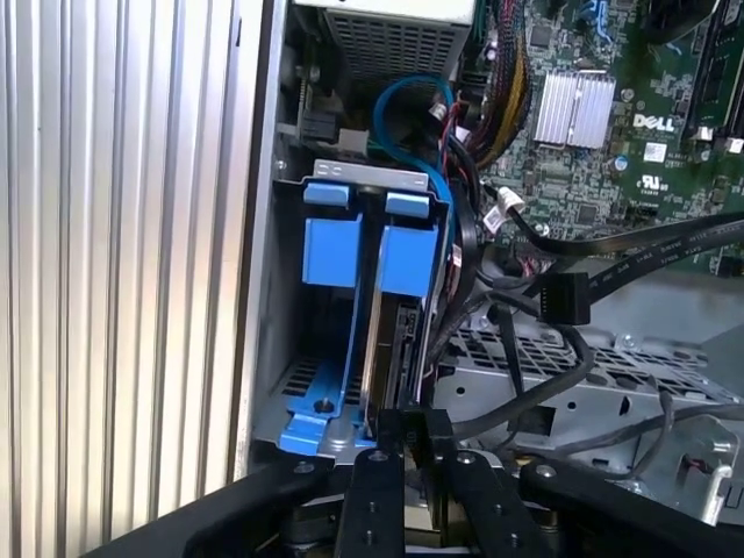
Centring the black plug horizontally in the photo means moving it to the left.
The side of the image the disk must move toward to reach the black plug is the right.
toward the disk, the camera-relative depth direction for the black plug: farther
